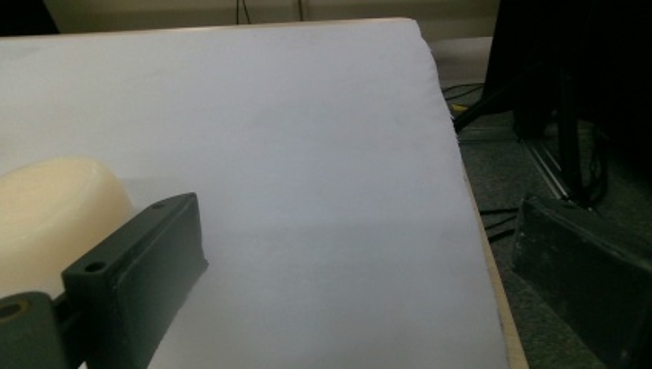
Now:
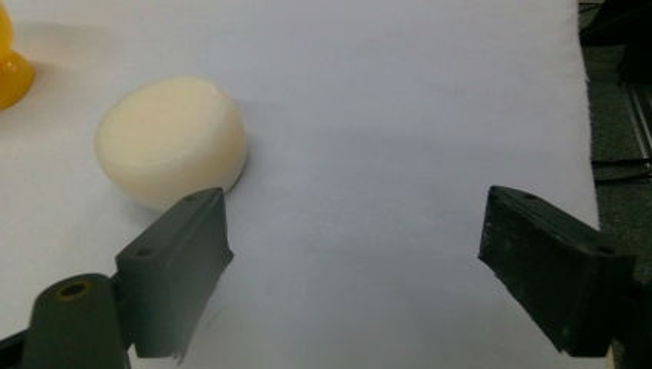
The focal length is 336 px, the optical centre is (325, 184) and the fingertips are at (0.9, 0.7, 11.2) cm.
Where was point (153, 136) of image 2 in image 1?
[10, 214]
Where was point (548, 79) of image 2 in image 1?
[422, 121]
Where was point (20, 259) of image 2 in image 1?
out of view
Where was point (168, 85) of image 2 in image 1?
[40, 165]
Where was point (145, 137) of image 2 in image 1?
[0, 216]
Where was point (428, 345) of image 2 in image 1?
out of view
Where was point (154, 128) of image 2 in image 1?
[14, 206]
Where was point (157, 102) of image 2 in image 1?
[24, 181]
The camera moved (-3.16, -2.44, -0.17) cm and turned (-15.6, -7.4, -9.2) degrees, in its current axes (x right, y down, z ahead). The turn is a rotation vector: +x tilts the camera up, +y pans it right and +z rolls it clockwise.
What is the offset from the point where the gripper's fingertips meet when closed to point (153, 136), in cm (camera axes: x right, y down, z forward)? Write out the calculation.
Match in image 1: (10, 214)
Lens distortion: small
Corrected for the turn = (10, 214) rotated by (15.6, 7.4, 9.2) degrees = (81, 79)
Shift in x = 81 − 153 = -72 px
Pixels from centre = 81 − 325 = -244 px
Depth = (focal length × move right − pixels from centre × move ahead) ÷ shift = (336 × (-3.16) − (-244) × (-0.17)) ÷ (-72) = (-1061.76 − 41.48) ÷ (-72) = -1103.24 ÷ (-72) = 15.3 cm
Right of the camera = (x − centre x) × depth ÷ focal length = (153 − 325) × 15.3 ÷ 336 = -7.8 cm
Down from the camera = (y − centre y) × depth ÷ focal length = (136 − 184) × 15.3 ÷ 336 = -2.2 cm
From the fingertips = (right, down, depth) − fingertips = (-7.8, -2.2, 15.3) − (0.9, 0.7, 11.2) = (-8.7, -2.9, 4.1) cm
Between the fingers? no
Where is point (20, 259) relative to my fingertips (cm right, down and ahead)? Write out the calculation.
Match in image 1: out of view, so can't triangulate
Estimated depth ≈ 16.2 cm
Right of the camera ≈ -14.9 cm
Down from the camera ≈ 3.7 cm
From the fingertips = (right, down, depth) − fingertips = (-14.9, 3.7, 16.2) − (0.9, 0.7, 11.2) = (-15.8, 3.0, 5.0) cm
Between the fingers? no
